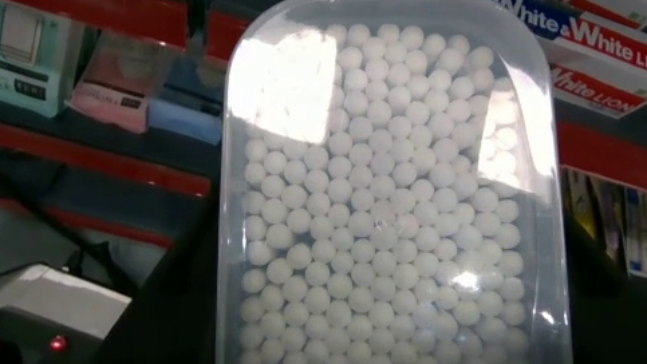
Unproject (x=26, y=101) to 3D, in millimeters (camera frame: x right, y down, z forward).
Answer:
(-452, -123, 676)

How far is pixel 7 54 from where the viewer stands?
25.72 inches

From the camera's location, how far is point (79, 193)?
1.069 meters

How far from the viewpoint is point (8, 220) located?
3.597 feet

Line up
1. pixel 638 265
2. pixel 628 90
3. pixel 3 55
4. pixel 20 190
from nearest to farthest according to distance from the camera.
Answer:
1. pixel 628 90
2. pixel 3 55
3. pixel 638 265
4. pixel 20 190

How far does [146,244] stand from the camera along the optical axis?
3.633 ft

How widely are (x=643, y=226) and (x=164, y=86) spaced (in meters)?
0.900

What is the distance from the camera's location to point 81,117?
2.284 ft

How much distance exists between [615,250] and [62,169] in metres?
1.205

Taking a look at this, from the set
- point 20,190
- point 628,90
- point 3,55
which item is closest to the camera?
point 628,90

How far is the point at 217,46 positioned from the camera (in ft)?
1.091

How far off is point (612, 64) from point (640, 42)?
3.6cm

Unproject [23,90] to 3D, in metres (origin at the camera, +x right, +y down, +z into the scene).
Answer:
(-0.452, -0.139, 0.670)

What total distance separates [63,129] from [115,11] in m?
0.439

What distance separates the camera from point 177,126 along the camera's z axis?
28.06 inches

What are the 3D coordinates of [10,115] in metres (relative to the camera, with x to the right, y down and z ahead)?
(-0.477, -0.101, 0.678)

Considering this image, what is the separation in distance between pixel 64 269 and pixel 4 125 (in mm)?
460

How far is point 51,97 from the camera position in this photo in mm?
674

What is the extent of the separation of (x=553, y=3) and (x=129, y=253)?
3.513 feet

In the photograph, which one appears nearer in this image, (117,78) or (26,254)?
(117,78)

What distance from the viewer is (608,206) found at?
2.704 feet

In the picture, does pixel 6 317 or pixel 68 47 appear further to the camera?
pixel 6 317

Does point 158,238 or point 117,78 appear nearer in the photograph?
point 117,78
